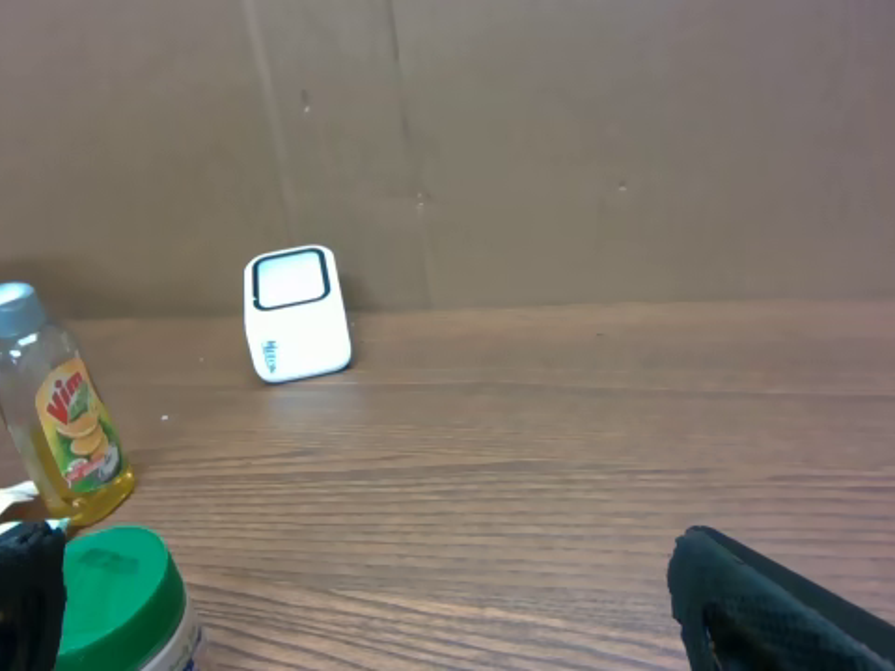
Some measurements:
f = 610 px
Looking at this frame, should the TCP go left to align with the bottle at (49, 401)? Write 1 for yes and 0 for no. 1
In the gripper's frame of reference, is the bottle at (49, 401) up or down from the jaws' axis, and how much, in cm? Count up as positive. -12.3
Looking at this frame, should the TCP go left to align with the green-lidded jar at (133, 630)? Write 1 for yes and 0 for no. 1
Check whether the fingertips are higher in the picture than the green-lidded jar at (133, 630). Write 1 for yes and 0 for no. 1
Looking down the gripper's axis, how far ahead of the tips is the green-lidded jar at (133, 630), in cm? 8.6
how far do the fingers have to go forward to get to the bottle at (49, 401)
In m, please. 0.250
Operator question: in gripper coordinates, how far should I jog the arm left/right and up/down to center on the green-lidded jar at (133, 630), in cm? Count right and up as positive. [-9.4, -12.5]
